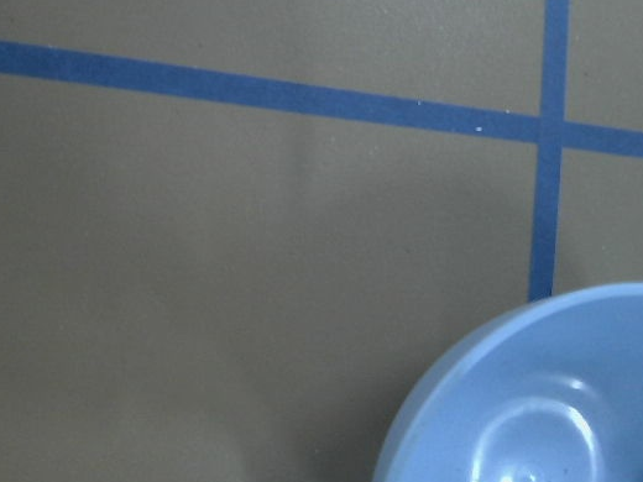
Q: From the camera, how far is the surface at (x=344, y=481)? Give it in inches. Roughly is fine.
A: 8 in
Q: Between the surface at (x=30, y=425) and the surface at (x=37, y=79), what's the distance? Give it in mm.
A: 104 mm
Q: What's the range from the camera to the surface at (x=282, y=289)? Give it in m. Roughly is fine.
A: 0.19 m
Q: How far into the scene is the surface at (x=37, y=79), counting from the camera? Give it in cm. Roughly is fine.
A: 17 cm
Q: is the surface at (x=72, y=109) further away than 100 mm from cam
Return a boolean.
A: True
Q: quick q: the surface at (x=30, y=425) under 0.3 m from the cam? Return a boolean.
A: True
